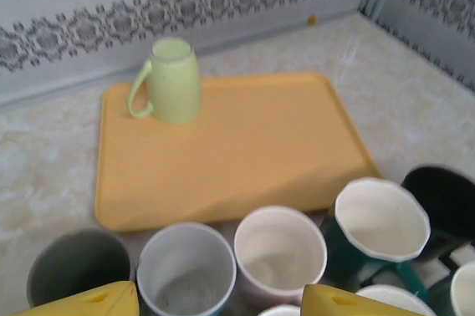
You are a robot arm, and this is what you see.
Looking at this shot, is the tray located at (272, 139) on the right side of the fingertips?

yes

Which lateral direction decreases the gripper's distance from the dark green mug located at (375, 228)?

right

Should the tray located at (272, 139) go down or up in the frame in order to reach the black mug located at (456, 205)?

down

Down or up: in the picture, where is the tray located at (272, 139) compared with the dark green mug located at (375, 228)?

up

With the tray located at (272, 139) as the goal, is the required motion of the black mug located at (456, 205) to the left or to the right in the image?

left

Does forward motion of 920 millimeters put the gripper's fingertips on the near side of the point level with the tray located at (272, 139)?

no

